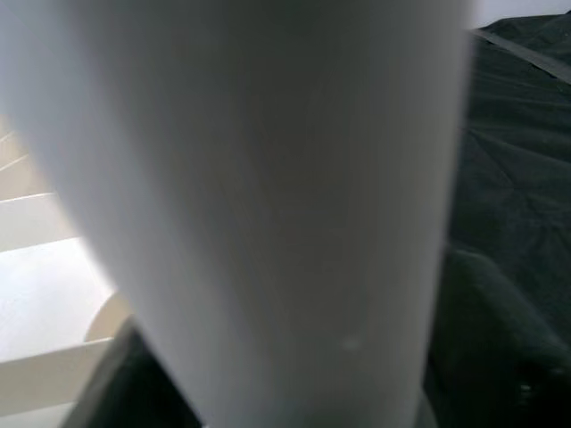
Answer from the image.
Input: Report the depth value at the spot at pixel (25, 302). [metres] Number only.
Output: 0.199
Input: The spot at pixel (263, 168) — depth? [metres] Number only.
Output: 0.049
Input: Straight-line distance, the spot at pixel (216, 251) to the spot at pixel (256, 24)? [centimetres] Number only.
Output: 3.2
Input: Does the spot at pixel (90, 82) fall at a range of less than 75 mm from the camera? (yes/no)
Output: Yes.
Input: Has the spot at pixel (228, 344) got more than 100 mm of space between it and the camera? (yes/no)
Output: No.
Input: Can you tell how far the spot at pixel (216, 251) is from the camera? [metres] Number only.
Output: 0.055
